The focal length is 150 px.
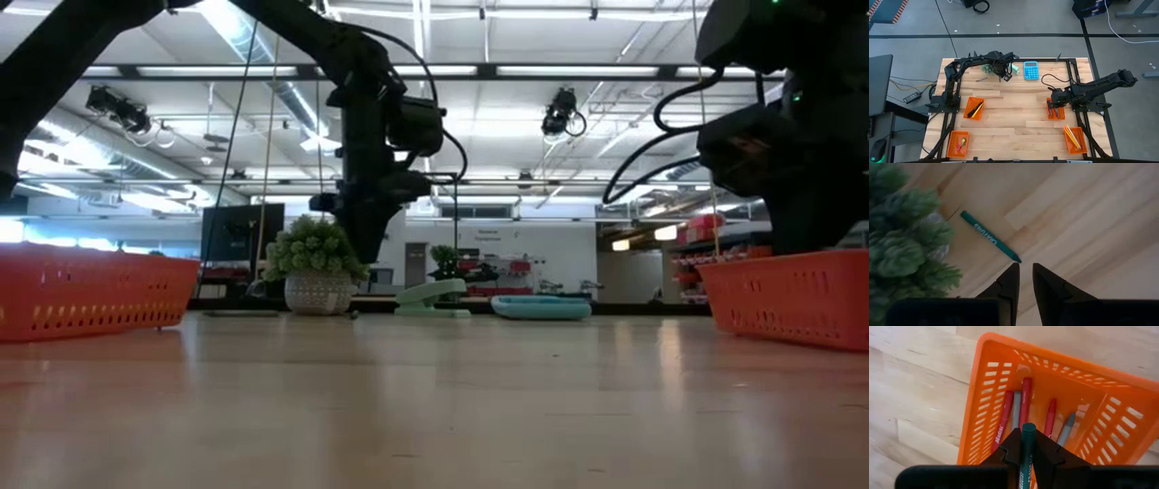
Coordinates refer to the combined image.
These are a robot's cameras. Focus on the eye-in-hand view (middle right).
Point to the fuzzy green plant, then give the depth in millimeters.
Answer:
(900, 249), 70 millimeters

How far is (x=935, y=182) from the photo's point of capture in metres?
0.153

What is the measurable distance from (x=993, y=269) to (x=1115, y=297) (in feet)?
0.566

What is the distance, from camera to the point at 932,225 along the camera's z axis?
91mm

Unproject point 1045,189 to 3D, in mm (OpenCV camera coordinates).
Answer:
(33, -61, 158)

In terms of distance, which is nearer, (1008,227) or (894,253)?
(894,253)

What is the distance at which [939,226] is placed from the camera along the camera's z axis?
92 mm

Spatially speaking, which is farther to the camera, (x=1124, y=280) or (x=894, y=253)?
(x=1124, y=280)

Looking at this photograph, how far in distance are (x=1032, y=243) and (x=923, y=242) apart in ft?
0.380

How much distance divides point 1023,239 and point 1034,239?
0.013 meters

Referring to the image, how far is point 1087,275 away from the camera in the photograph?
0.190 metres

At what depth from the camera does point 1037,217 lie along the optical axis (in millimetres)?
166

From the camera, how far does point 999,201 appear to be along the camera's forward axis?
16.0 cm

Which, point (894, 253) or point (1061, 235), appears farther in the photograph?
point (1061, 235)

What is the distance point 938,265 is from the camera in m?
0.100

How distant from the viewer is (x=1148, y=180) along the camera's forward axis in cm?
15.8

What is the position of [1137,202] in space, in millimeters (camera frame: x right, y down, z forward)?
(139, -50, 165)

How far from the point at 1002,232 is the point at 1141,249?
17.4 centimetres
